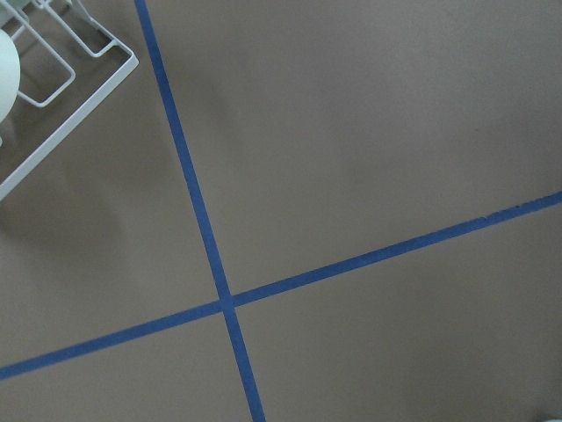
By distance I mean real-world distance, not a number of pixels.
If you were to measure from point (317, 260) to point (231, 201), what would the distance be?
9.0 cm

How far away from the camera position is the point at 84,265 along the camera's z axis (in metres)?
0.35

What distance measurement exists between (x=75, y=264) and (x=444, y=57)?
1.247ft

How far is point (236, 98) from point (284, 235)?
5.27 inches

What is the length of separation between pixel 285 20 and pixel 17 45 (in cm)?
25.0

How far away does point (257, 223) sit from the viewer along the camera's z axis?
354 millimetres

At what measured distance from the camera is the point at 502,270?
13.67 inches

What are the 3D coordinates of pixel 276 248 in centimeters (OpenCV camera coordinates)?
(-0.5, 3.0, 35.0)

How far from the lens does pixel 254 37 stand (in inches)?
15.19

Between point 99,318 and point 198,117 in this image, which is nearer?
point 99,318

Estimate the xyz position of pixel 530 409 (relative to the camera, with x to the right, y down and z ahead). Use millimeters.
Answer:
(202, 158, 328)

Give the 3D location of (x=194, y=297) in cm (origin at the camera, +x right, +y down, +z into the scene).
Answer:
(-7.3, 7.1, 34.2)

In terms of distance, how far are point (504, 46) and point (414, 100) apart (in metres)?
0.11

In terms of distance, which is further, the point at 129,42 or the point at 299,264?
the point at 129,42

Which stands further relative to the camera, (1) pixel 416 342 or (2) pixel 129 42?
(2) pixel 129 42

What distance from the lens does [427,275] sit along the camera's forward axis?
0.35 m

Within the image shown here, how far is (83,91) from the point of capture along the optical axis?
1.207ft

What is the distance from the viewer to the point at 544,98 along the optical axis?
1.233ft

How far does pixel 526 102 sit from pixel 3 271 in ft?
1.59

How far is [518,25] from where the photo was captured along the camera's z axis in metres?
0.39

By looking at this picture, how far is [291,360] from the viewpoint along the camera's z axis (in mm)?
333
